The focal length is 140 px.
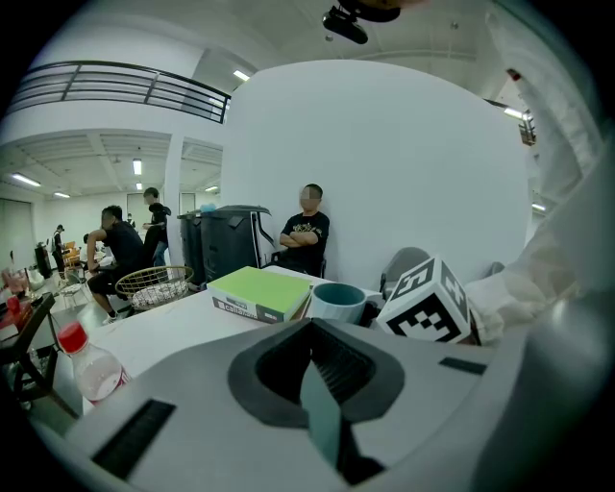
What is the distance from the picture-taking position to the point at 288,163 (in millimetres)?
1487

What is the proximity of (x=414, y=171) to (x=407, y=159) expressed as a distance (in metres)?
0.117

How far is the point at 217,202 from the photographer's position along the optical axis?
636.0 centimetres

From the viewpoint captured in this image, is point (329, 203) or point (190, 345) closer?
point (190, 345)

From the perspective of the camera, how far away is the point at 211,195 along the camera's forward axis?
6.344 meters

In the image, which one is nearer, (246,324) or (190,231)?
(246,324)

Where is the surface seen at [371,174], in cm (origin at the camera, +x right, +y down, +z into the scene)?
(53.6, -60.3, 109.0)

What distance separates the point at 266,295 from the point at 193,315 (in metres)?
0.207

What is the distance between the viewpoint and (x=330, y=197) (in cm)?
131.1

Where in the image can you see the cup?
(336,300)

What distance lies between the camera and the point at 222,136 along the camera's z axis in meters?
2.143

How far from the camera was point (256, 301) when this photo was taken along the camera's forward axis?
0.922 feet

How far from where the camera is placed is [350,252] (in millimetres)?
1293

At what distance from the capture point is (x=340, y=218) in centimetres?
129.2

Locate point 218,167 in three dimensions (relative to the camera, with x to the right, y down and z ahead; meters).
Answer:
(-2.559, -2.255, 3.488)

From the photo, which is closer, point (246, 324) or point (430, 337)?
point (430, 337)

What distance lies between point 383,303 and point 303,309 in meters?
0.189

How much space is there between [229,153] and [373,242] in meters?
2.650
